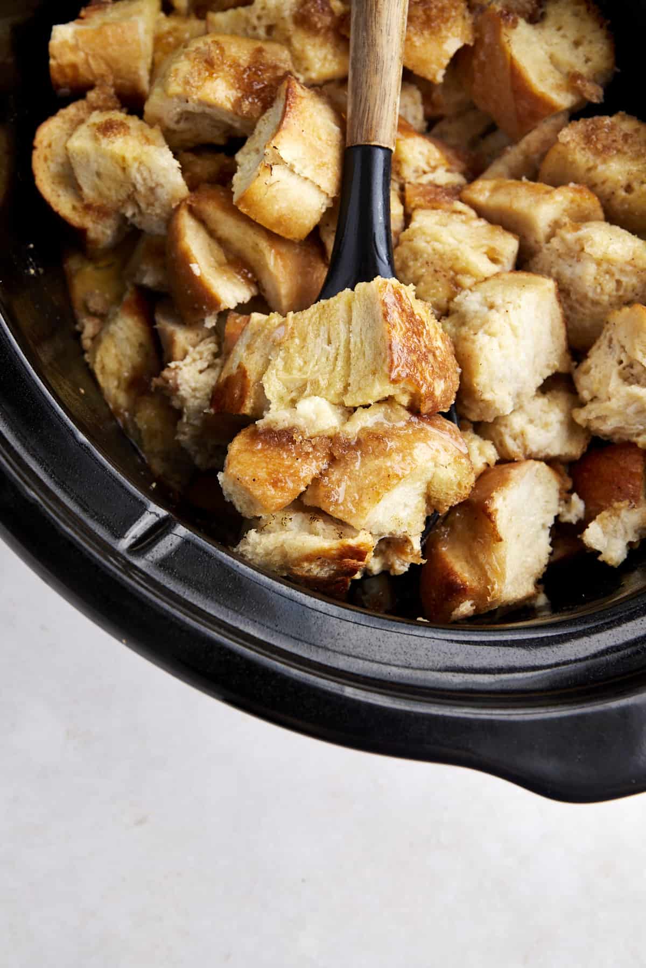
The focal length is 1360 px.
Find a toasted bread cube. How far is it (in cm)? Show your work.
Position in the image: (365, 353)
Opposite edges: (272, 356), (453, 350)
Size in pixels = sqrt((453 - 272)^2 + (356 - 350)^2) = 181 px
Actual size ≈ 4.2 cm
Distance from the camera = focal length * actual size / size in pixels = 1360 * 4.2 / 181 = 31.6 cm
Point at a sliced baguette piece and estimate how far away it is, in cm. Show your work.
Position in the image: (292, 163)
Opposite edges: (276, 230), (307, 89)
Size in pixels = sqrt((307 - 276)^2 + (230 - 89)^2) = 144 px
Actual size ≈ 3.6 cm
Distance from the camera = focal length * actual size / size in pixels = 1360 * 3.6 / 144 = 34.0 cm
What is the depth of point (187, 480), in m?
0.359
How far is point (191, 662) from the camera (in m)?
0.287
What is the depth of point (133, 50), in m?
0.348
